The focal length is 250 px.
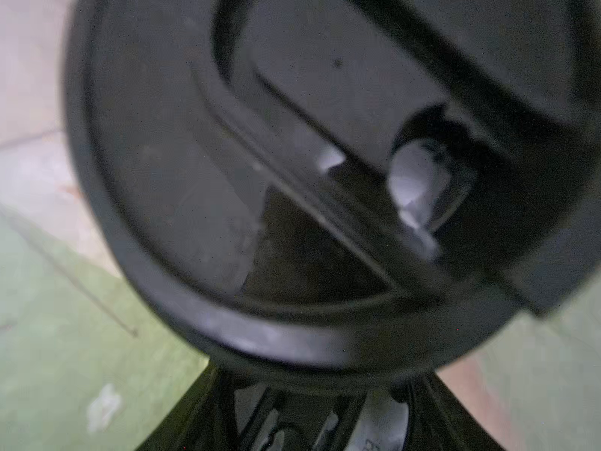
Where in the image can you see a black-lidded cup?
(297,176)

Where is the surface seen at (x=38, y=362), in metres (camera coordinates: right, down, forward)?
(-0.217, 0.106, 0.228)

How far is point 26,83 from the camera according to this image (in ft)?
0.59

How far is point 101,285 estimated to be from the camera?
0.679 ft

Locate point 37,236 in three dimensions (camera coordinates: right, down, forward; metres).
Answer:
(-0.195, 0.008, 0.203)

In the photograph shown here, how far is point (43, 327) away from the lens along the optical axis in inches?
8.68

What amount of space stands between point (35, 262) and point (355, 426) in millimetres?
257

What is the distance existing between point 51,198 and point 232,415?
0.21m

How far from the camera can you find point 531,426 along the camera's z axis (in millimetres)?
189

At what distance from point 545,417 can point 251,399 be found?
25.6cm

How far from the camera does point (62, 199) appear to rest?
194 mm

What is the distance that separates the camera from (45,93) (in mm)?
179

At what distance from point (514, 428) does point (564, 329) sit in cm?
8.3

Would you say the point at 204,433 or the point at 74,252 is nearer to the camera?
the point at 204,433

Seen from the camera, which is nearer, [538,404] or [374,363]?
[374,363]

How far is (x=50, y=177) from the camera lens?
0.19 metres

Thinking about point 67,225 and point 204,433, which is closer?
point 204,433

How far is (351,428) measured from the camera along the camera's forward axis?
6.7 cm
